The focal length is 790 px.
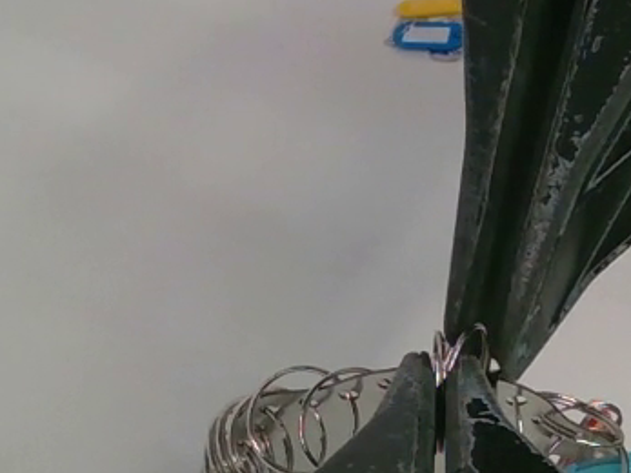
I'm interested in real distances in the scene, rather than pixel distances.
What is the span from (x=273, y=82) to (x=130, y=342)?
7.83 inches

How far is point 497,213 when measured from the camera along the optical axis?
0.14 meters

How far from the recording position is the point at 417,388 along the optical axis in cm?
12.3

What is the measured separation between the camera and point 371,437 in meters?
0.10

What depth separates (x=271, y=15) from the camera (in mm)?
561

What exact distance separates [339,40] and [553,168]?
41.7 centimetres

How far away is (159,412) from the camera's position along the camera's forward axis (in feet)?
1.19

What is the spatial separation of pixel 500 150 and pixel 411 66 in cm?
37.8

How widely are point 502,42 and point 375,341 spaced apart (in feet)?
0.81

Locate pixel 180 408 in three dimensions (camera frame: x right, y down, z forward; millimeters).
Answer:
(-58, 77, 361)

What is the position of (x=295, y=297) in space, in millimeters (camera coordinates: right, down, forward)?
(-8, 30, 391)

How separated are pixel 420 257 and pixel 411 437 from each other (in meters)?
0.29

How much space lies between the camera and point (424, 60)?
1.642 feet

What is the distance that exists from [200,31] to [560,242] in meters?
0.46

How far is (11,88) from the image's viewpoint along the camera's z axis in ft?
1.81

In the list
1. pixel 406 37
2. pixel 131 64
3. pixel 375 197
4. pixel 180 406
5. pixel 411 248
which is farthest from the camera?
pixel 131 64

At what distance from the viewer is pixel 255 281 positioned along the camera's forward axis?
40.2 centimetres

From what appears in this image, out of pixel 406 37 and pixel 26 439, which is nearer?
pixel 26 439

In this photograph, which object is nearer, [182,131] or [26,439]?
[26,439]

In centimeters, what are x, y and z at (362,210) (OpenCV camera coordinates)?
(2.7, -1.4, 42.3)

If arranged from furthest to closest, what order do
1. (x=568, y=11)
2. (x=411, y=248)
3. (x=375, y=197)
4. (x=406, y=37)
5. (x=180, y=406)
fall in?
(x=406, y=37), (x=375, y=197), (x=411, y=248), (x=180, y=406), (x=568, y=11)

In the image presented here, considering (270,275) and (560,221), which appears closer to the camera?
(560,221)

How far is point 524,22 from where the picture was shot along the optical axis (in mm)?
128
